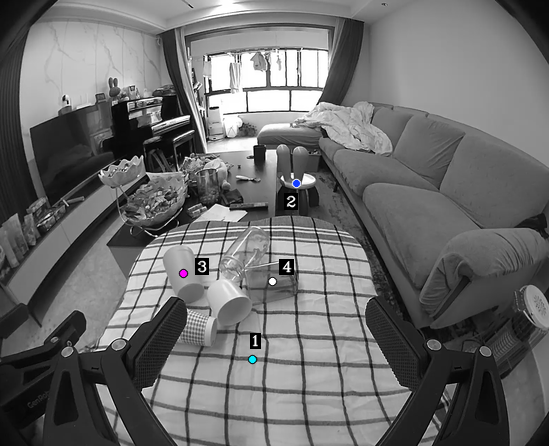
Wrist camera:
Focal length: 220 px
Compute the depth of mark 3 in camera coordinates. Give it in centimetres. Approx. 38 cm
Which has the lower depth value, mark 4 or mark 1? Mark 1
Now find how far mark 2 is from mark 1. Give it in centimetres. Approx. 128 cm
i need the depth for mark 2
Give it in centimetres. Approx. 147 cm
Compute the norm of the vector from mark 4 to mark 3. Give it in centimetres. Approx. 17 cm
